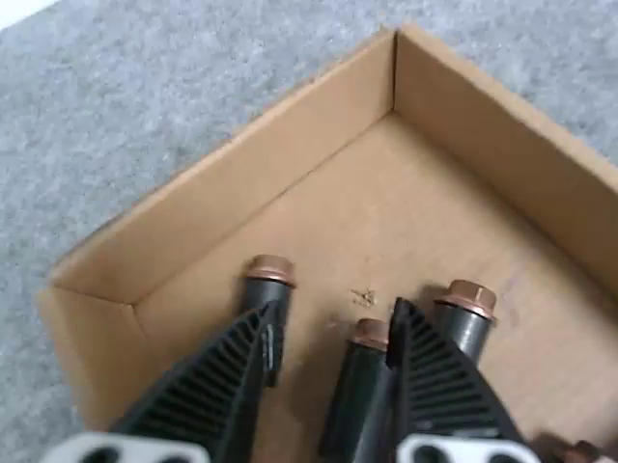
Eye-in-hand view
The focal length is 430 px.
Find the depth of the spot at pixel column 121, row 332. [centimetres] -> 15.1 cm
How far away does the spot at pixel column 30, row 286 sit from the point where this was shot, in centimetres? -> 18.4 cm
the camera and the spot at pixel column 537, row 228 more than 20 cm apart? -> no
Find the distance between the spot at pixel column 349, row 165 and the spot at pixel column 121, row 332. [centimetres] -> 10.4 cm
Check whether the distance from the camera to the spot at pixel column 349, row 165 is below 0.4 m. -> yes
